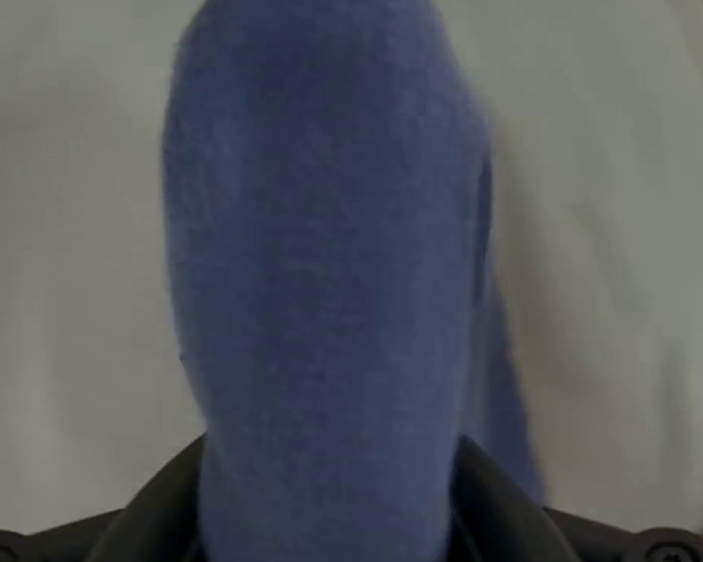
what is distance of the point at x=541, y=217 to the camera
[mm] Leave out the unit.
265
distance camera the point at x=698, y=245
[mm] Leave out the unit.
314
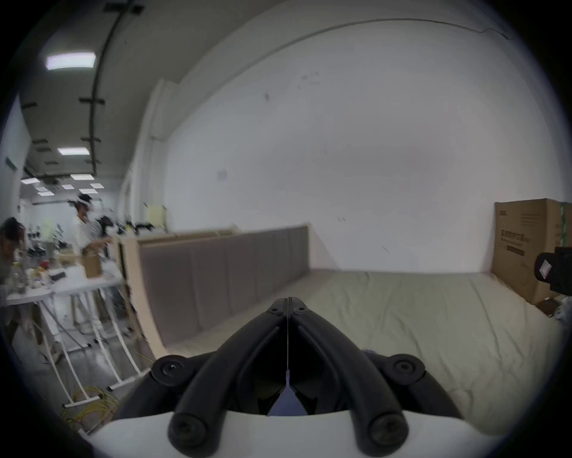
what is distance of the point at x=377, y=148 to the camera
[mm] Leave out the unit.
1021
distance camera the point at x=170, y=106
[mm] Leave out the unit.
2255
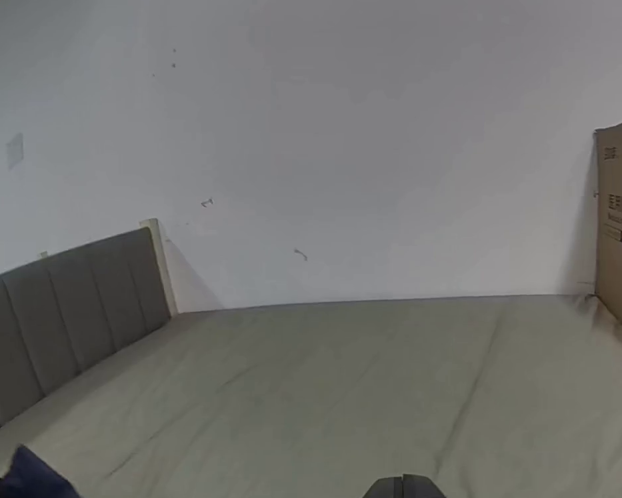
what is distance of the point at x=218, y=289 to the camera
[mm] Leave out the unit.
1399
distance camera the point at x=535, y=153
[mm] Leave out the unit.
929
